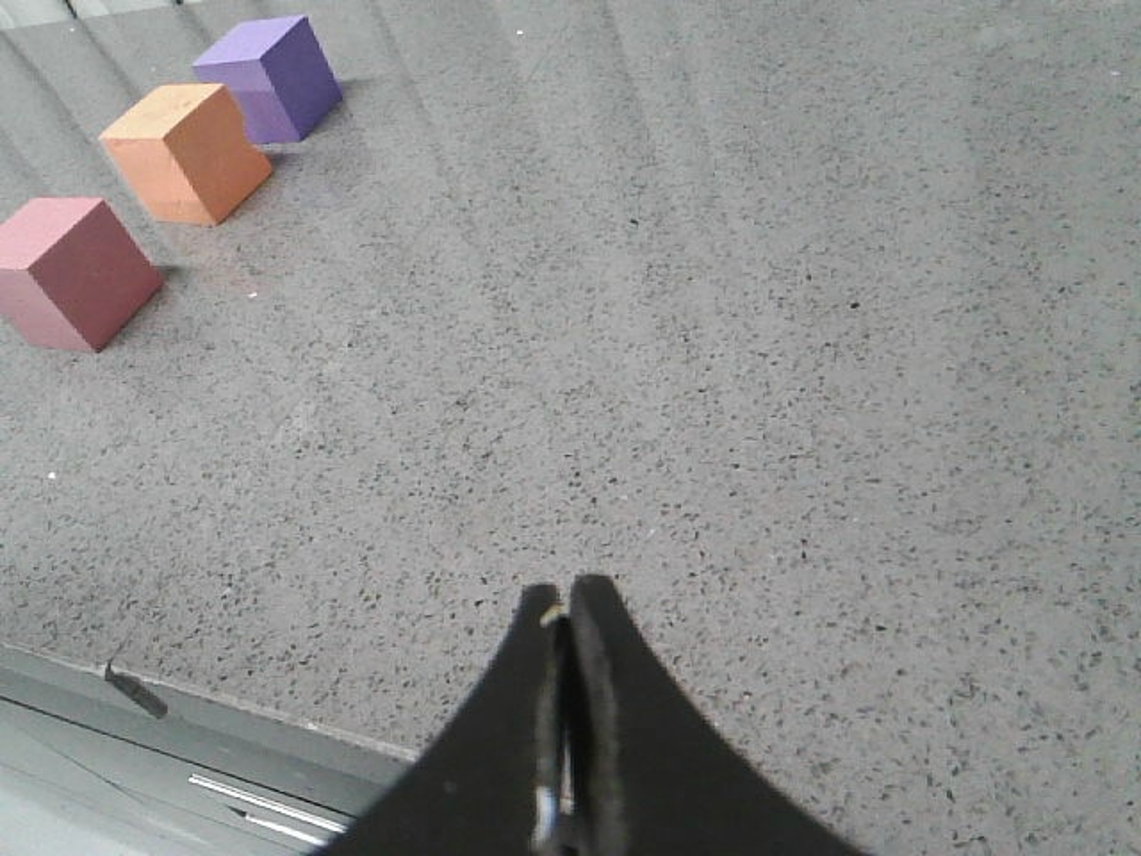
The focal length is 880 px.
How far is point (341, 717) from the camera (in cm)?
29.0
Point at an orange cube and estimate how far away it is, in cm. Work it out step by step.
Position in the image: (180, 147)
Opposite edges: (146, 95), (233, 209)
Size in pixels = sqrt((233 - 146)**2 + (209 - 95)**2) = 143 px
Actual size ~ 8.6 cm
Depth = focal length * actual size / size in pixels = 880 * 8.6 / 143 = 52.9 cm
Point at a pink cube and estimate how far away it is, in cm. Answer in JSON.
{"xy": [77, 277], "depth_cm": 46.6}
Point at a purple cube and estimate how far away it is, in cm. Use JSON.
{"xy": [268, 61], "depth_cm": 56.9}
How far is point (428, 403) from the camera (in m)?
0.384
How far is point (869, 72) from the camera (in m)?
0.476
